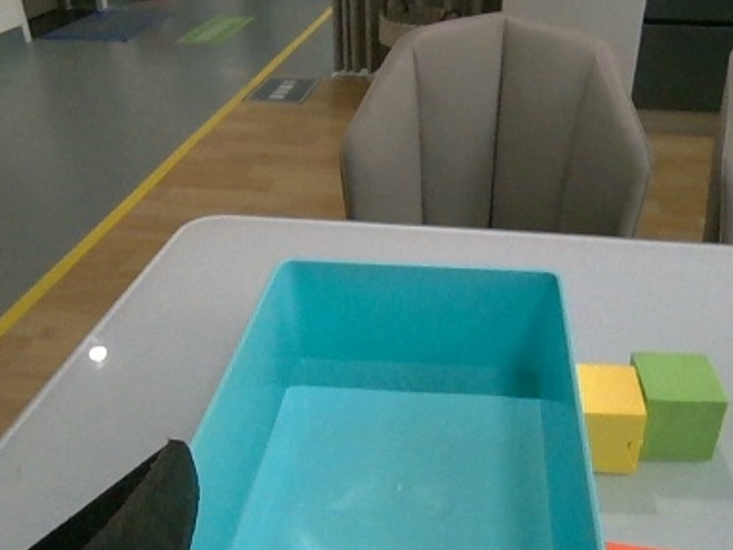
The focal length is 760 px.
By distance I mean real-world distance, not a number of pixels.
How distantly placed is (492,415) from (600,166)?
0.489 m

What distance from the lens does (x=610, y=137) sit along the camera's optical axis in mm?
976

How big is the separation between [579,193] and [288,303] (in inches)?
20.28

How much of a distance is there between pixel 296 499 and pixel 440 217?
0.594 metres

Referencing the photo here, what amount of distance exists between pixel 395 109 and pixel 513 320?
0.449 metres

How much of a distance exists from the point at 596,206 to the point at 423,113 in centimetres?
26.4

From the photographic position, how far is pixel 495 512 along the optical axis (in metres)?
0.537

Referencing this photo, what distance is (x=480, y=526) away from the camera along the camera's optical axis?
20.76 inches

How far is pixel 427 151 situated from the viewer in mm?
1044

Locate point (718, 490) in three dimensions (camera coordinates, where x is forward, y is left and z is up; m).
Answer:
(0.548, -0.267, -0.163)

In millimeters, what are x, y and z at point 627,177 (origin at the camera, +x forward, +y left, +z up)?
(979, -342, 127)

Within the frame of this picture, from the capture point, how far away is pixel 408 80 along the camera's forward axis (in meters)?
1.012

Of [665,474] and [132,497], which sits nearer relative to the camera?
[132,497]

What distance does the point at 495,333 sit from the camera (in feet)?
2.193

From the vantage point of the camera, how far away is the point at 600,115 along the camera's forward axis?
0.975 m

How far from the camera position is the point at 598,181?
0.998 m

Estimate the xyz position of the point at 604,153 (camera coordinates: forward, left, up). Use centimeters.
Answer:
(98.3, -31.2, 15.9)

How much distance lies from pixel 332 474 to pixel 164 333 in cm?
27.4

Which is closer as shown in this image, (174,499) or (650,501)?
(174,499)

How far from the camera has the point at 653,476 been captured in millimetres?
563

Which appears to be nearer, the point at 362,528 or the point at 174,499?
the point at 174,499
